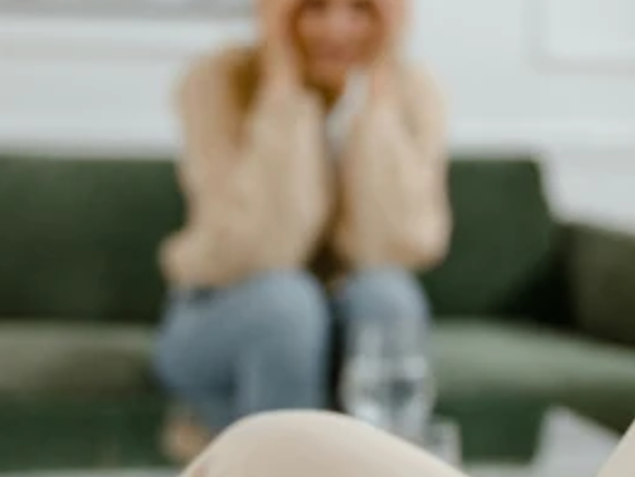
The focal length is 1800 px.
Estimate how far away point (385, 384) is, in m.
2.146
